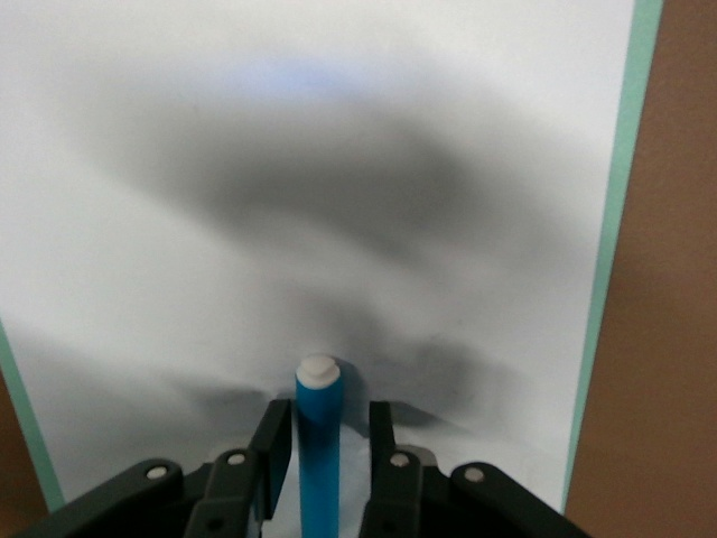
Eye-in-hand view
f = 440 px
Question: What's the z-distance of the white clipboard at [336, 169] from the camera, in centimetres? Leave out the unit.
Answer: 14

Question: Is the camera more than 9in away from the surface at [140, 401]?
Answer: Nope.

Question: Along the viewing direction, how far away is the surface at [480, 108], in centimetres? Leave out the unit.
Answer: 13

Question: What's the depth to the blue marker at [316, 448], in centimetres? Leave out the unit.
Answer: 16

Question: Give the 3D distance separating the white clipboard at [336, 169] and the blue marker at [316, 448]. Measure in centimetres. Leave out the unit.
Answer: 10

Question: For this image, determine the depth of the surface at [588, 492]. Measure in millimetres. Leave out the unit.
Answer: 176

